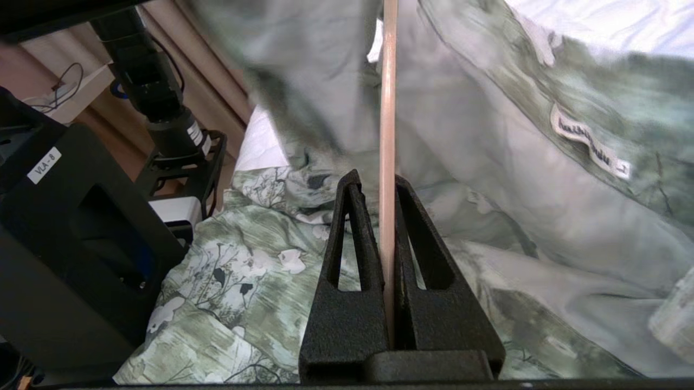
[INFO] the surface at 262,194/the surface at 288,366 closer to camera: The surface at 288,366.
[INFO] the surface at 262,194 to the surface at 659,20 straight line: 0.516m.
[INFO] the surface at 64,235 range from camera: 0.304m.
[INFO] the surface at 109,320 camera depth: 0.345m.
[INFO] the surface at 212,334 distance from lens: 0.355m.
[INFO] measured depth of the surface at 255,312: 0.362m.
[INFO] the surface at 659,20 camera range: 0.394m.
